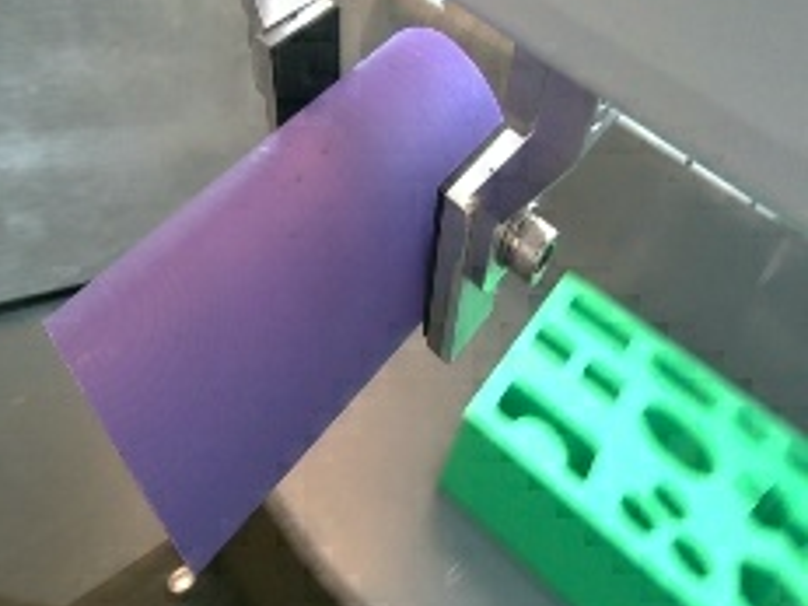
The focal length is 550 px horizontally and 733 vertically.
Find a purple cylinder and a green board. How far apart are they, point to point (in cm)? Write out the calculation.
Purple cylinder: pixel (218, 348), depth ≈ 10.5 cm
Green board: pixel (655, 495), depth ≈ 34.0 cm
Offset in the image plane ≈ 22.8 cm
Depth offset = 34.0 - 10.5 = 23.5 cm
Total distance = √(offset in the image plane² + depth offset²) = √(22.8² + 23.5²) = 32.7 cm
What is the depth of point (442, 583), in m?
0.310
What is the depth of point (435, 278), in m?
0.129
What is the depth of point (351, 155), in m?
0.120
